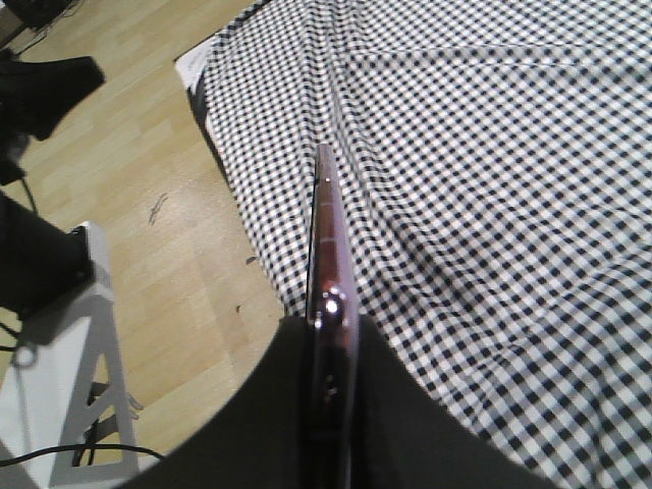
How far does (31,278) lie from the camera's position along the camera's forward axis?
0.48 m

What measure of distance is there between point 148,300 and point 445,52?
3.754 feet

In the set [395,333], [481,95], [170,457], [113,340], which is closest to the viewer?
[170,457]

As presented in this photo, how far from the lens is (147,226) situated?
174.3 cm

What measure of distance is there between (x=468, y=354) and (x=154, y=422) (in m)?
1.02

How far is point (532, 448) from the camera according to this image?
18.44 inches

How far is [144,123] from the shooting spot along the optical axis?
6.861 feet

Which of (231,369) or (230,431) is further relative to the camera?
(231,369)

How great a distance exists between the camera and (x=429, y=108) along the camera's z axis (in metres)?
0.85

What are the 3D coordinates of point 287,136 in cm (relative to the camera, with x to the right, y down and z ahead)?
(-7.7, -17.2, 93.0)

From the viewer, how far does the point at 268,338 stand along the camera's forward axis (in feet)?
4.39

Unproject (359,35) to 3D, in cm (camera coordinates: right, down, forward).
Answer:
(5.8, -38.4, 100.3)

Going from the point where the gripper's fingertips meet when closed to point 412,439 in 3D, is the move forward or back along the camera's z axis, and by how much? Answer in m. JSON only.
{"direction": "back", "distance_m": 0.051}

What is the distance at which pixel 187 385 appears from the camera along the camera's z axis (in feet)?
4.44

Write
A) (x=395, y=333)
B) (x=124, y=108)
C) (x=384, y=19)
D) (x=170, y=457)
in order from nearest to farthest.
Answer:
1. (x=170, y=457)
2. (x=395, y=333)
3. (x=384, y=19)
4. (x=124, y=108)

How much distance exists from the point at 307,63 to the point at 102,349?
69.7cm

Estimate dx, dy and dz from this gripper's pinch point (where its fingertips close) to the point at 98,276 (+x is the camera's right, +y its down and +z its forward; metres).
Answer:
(-0.237, 0.019, 0.398)

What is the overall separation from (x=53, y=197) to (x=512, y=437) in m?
2.05

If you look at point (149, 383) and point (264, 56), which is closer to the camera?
point (264, 56)

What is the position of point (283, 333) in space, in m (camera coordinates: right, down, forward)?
(-0.009, 0.022, 0.104)

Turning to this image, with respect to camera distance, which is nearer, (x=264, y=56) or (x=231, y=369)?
(x=264, y=56)

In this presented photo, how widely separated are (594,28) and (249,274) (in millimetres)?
1036

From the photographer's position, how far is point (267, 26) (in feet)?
3.85

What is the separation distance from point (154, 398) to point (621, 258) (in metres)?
1.20

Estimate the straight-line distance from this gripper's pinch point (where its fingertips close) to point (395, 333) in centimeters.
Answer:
54.5

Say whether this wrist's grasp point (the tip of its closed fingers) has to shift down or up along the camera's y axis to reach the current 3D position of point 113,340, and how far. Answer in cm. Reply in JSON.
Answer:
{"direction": "down", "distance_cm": 8.5}

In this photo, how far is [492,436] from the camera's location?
1.592 ft
